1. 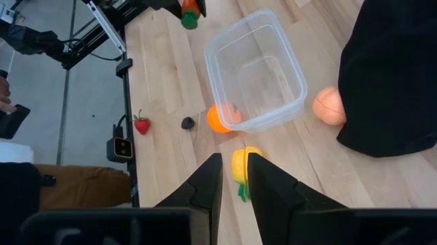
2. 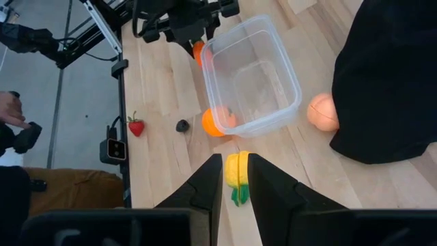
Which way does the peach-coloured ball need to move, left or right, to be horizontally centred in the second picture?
Left
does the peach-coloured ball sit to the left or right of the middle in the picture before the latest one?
Right
